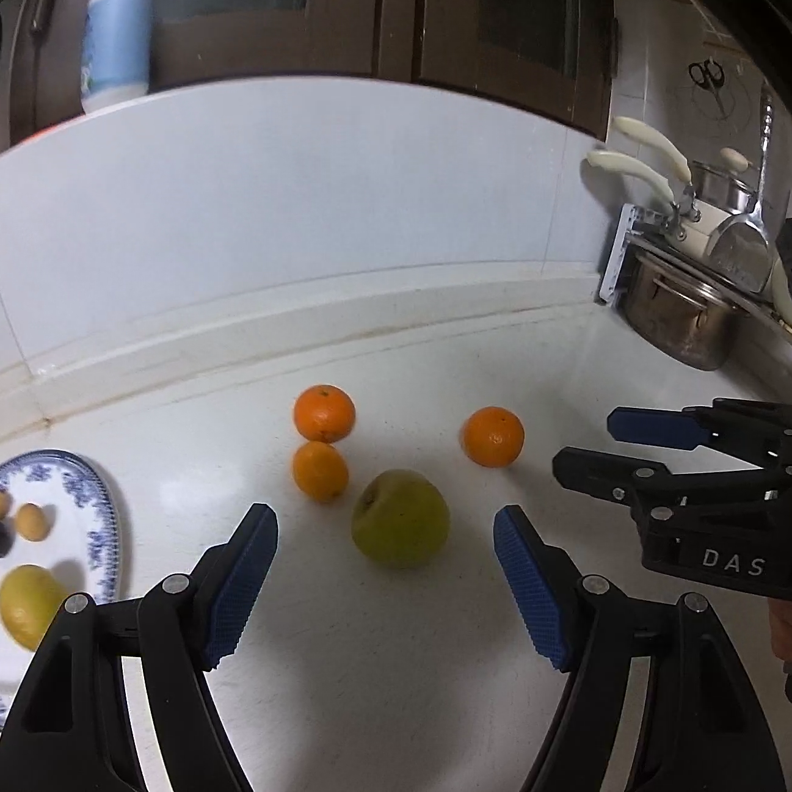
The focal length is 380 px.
| the yellow fruit at <401, 517> depth value | 16.4 cm |
| breadth of the round orange at <493, 435> | 4.1 cm |
| depth reading for the round orange at <493, 435> | 22.6 cm |
| the yellow fruit at <401, 517> grasp width | 4.6 cm |
